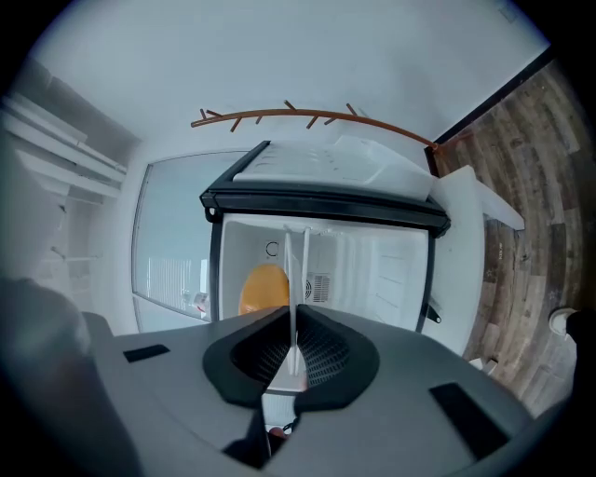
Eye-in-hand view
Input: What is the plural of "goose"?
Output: The plural of "goose" is "geese".
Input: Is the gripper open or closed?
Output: The gripper is closed or nearly closed.
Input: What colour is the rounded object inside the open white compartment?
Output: It is yellow-orange.
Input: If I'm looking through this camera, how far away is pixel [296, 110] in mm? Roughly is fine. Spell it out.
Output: five hundred thirty-four millimetres
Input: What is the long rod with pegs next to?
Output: Wall
